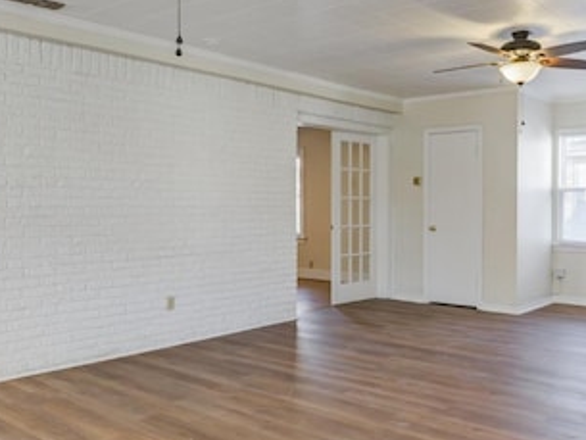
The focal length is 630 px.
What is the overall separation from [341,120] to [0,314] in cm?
418

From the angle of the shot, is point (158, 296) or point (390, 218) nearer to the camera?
point (158, 296)

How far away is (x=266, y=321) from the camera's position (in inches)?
252

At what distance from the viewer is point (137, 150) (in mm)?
5363

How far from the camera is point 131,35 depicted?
17.0ft

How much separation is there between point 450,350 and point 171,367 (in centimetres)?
229

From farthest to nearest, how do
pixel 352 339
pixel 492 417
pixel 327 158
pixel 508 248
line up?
pixel 327 158 > pixel 508 248 > pixel 352 339 > pixel 492 417

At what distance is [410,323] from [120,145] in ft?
11.0

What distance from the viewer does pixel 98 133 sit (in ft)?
16.8

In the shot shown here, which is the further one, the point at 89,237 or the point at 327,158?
the point at 327,158

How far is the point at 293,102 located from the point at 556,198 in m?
3.72

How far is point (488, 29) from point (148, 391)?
3.61 m

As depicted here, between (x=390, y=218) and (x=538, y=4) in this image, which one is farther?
(x=390, y=218)

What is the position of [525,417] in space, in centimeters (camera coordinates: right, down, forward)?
(136, 116, 360)

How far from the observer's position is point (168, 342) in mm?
5569

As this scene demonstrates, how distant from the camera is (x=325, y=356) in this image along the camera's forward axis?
5156 mm

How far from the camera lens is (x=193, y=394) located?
13.8ft

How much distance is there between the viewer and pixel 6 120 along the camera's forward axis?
15.2ft

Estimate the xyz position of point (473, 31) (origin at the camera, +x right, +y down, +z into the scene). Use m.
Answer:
(1.41, -1.47, 4.81)

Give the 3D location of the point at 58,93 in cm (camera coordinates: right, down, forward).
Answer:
(-174, -95, 489)

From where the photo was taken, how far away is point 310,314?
714cm

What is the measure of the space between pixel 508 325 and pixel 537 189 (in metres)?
2.03

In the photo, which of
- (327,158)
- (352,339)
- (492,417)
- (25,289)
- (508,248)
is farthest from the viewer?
(327,158)
